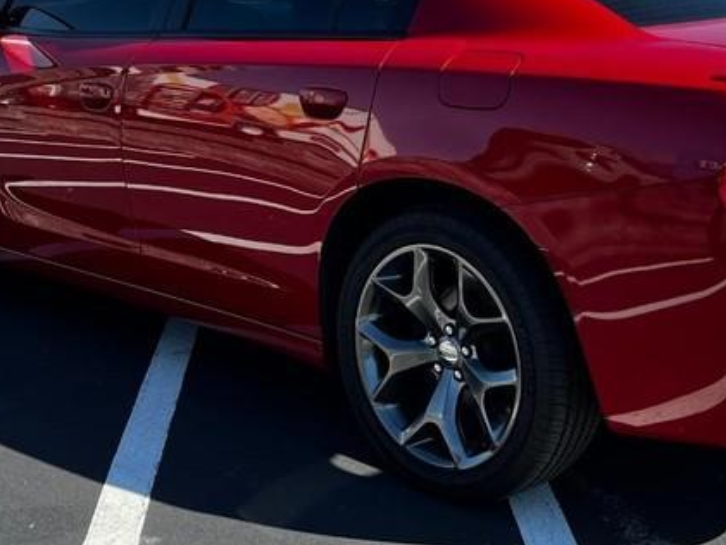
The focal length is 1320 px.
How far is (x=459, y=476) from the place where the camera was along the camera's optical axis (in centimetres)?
342

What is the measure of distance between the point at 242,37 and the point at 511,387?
4.31 ft

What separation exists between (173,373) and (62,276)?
0.55 meters

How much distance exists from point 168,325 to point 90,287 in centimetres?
48

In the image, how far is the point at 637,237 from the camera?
283cm

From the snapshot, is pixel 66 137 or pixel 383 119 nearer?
pixel 383 119

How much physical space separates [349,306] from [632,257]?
0.95 m

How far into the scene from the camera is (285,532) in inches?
134

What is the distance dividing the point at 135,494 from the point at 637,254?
5.19ft

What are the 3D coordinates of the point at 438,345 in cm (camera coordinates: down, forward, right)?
(19, 342, 20)

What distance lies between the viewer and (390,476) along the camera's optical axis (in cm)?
367

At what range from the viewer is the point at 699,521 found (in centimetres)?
335

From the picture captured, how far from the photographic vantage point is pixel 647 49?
117 inches

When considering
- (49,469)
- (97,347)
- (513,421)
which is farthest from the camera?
(97,347)

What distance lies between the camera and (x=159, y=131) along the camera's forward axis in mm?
3962

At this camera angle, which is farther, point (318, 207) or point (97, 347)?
point (97, 347)

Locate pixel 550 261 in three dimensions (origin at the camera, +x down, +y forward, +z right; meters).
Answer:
(-0.03, 3.01, 0.43)

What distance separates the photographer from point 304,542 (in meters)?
3.35

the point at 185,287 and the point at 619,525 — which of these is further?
the point at 185,287

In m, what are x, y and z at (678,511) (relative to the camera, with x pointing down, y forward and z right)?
(0.61, 3.41, 0.81)

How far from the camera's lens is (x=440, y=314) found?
3.39m

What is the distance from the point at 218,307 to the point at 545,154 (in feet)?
4.57

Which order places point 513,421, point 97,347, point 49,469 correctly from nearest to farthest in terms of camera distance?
point 513,421 < point 49,469 < point 97,347
